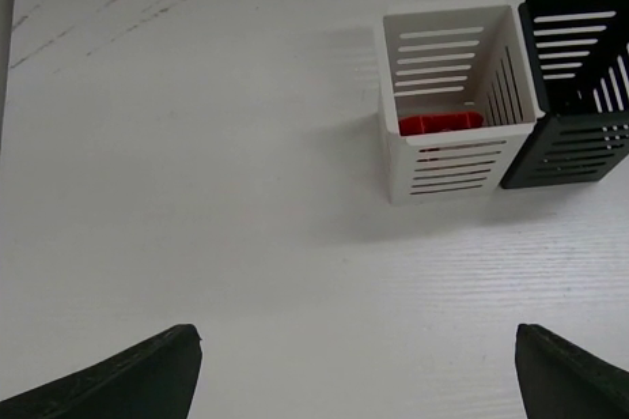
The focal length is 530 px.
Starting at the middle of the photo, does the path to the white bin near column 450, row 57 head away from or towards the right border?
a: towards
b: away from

a

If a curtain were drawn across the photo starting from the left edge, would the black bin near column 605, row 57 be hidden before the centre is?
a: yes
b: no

b

